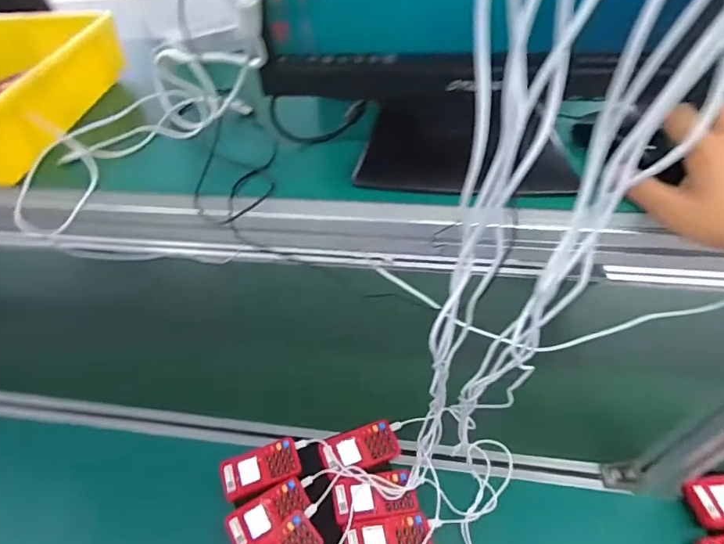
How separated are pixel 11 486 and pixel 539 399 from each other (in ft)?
3.618

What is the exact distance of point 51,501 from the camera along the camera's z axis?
3.324 ft

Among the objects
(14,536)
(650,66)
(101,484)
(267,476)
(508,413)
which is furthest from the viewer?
(101,484)

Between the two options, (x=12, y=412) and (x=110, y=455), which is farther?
(x=110, y=455)

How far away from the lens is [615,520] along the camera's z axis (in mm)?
717

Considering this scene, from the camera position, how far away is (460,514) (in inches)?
25.44

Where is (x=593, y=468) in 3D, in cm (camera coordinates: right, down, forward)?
(35.5, 30.6, 71.8)

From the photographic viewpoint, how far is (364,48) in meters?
0.362

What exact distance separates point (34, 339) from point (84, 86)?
0.985 m

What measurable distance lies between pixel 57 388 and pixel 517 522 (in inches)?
50.33

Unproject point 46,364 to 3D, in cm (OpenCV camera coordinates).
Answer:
(-91.7, 26.8, 119.6)

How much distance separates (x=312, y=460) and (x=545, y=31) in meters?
0.672

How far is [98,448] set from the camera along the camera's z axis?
3.740ft

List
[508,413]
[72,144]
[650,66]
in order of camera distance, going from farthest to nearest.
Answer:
[508,413], [72,144], [650,66]

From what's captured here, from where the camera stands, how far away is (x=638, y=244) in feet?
1.292

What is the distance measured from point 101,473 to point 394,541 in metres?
0.967

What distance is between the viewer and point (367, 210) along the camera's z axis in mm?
423

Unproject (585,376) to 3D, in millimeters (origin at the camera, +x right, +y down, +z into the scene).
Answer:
(372, 177, 786)

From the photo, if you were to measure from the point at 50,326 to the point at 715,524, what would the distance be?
1.513m

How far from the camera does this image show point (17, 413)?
2.829 feet

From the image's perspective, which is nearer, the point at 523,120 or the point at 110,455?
the point at 523,120

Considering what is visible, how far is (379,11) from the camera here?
337 millimetres

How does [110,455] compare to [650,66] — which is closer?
[650,66]
